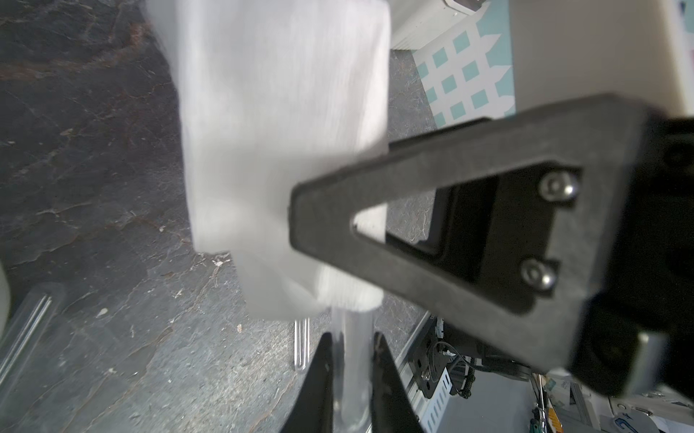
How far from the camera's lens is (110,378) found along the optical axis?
15.2cm

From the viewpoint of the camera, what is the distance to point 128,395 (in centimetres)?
15.5

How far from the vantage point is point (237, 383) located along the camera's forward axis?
197 mm

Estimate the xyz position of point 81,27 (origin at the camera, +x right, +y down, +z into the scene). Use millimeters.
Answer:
(-194, -124, 175)

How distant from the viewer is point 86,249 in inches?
6.10

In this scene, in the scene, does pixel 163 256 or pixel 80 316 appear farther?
pixel 163 256

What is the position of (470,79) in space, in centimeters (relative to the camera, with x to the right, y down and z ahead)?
(26.6, -27.0, 53.6)

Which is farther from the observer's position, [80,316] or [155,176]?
[155,176]

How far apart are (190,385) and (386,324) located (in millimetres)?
225

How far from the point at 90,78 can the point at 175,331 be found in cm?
18.0

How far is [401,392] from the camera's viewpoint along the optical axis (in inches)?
2.60

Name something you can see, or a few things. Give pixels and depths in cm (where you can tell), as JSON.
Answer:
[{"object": "white cloth", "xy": [277, 142], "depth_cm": 6.3}, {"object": "clear test tube", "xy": [354, 375]}]

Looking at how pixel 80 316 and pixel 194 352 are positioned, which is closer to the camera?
pixel 80 316

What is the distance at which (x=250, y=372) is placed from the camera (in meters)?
0.205

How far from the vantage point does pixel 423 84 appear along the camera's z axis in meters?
0.591

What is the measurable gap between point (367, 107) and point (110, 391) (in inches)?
8.67

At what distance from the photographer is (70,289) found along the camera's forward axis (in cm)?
14.7

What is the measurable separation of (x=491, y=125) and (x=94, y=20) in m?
0.280
